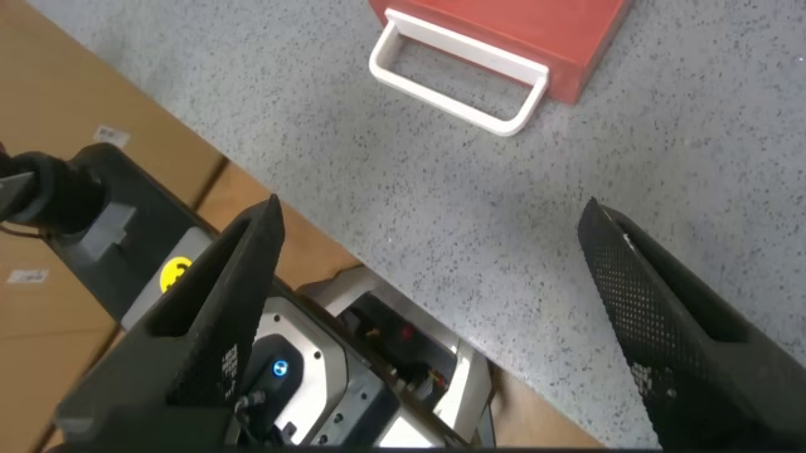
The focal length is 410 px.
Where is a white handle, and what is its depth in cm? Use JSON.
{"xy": [527, 71], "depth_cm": 31.3}
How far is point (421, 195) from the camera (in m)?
0.370
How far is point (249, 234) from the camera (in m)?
0.097
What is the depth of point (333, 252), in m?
1.177
